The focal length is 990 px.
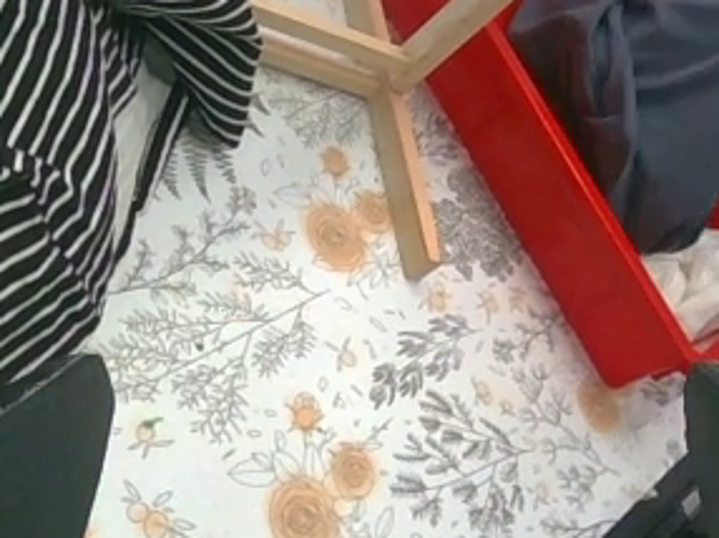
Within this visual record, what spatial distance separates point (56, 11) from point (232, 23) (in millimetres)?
106

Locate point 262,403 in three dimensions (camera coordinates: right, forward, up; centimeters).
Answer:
(-4.8, 49.4, -6.7)

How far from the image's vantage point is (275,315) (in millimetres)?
525

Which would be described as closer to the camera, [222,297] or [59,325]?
[59,325]

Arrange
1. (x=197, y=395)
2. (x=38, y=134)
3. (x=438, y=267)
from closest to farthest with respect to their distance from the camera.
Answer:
(x=38, y=134) → (x=197, y=395) → (x=438, y=267)

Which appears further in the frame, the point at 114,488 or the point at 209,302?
the point at 209,302

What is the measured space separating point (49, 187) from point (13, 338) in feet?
0.20

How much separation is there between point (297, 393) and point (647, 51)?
36.8 centimetres

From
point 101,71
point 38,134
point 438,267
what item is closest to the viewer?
point 38,134

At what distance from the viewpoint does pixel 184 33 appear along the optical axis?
508 millimetres

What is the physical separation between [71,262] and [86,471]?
0.26 m

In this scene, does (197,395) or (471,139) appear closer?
(197,395)

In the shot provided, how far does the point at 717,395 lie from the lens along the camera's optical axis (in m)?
0.13

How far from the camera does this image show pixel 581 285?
0.66 m

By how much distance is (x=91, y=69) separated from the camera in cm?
40.4

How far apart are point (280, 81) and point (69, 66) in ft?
0.77

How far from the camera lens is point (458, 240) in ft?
2.12

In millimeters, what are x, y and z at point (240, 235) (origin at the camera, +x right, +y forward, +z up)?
(-64, 535, 18)

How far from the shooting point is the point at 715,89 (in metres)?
0.66

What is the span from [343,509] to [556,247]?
25.9 cm

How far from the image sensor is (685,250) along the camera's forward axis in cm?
71.3

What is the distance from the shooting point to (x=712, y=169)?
678mm

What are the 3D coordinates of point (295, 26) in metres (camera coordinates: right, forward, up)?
(-0.037, 0.579, 0.142)
